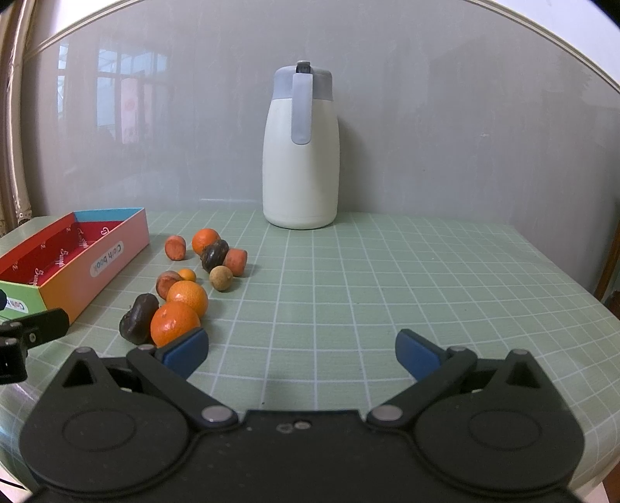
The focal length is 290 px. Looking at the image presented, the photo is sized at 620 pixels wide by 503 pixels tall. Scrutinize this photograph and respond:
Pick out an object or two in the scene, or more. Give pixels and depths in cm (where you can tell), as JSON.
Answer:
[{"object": "small tan round fruit", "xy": [221, 278], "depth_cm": 29.2}, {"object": "dark water chestnut", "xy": [135, 319]}]

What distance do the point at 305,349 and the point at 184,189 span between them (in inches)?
19.26

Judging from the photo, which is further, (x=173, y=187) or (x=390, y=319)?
(x=173, y=187)

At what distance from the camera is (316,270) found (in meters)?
0.347

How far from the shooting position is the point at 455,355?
8.1 cm

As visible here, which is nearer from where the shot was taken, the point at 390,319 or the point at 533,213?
the point at 390,319

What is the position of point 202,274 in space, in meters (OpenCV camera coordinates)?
(-0.121, 0.013, 0.334)

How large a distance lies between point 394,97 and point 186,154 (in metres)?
0.435

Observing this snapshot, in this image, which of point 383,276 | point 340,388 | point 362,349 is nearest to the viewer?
point 340,388

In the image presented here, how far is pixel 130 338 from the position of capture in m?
0.207

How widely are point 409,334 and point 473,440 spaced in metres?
0.080

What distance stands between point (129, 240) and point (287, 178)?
9.83 inches

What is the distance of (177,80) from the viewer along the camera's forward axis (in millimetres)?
468

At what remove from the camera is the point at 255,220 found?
1.647 ft

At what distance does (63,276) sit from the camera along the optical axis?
21.4 cm

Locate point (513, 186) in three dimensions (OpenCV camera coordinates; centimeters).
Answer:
(49.0, -17.9, 52.1)

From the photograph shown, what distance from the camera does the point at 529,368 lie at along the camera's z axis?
6.5 centimetres

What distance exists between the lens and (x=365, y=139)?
511mm
